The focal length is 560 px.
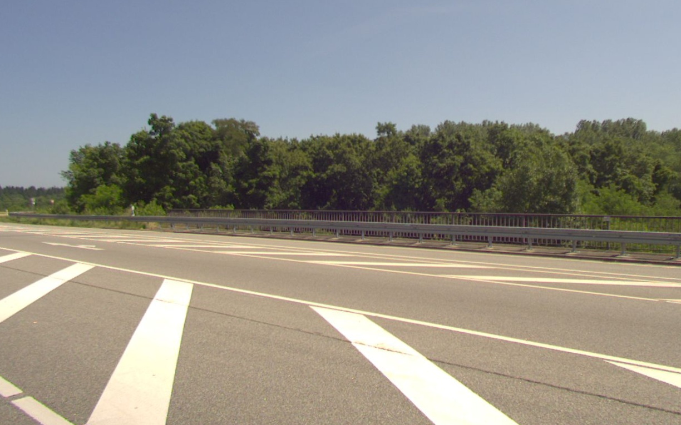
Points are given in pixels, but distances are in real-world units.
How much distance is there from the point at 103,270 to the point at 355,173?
4183 centimetres

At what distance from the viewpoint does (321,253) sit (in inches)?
650

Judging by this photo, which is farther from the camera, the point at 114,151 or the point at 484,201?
the point at 114,151

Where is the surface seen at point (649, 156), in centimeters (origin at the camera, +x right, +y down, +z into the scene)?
(4433, -778, 7655)

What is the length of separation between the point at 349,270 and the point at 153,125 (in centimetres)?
3825

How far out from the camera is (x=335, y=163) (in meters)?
53.4

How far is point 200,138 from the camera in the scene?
2500 inches

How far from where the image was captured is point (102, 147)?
58713 mm

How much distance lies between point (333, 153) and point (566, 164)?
79.4 ft

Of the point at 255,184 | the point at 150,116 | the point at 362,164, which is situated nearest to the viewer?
the point at 255,184

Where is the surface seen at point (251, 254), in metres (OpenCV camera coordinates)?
(-2.48, 1.15, 15.93)

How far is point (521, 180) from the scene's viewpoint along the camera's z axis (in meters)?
38.6

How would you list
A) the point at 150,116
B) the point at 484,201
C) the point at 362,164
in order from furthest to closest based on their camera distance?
1. the point at 362,164
2. the point at 150,116
3. the point at 484,201

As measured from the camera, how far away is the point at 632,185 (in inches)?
2413

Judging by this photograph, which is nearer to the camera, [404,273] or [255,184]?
[404,273]

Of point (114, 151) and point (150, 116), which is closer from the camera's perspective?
point (150, 116)

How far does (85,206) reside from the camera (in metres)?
47.6

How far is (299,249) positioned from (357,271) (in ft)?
21.5

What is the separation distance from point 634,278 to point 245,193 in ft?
103

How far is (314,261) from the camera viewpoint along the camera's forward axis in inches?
549

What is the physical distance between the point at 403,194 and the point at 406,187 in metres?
2.00

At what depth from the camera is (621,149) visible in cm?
6592

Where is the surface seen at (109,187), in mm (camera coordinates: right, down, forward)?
(-22965, -2498, 57328)
